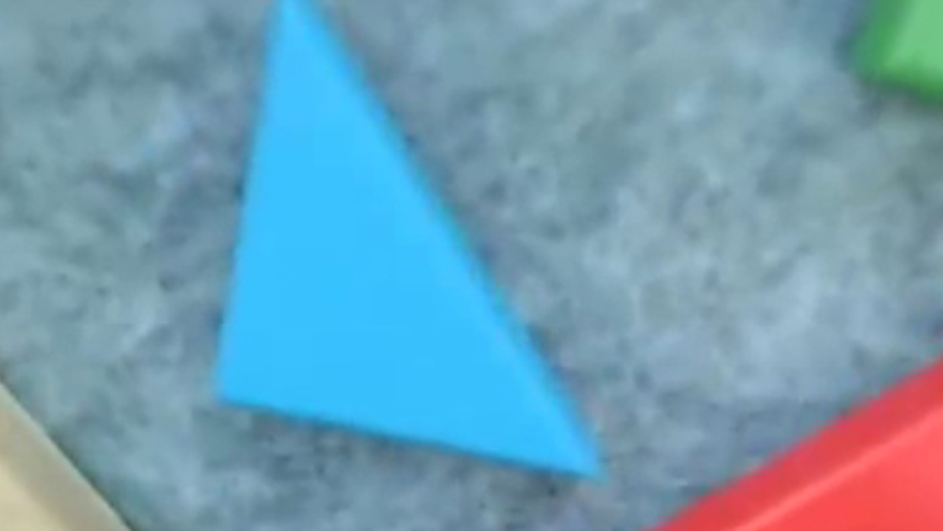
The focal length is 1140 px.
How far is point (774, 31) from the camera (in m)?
0.090
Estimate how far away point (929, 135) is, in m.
0.093
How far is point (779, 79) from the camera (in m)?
0.091
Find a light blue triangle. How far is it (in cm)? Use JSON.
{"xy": [370, 322], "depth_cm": 9.4}
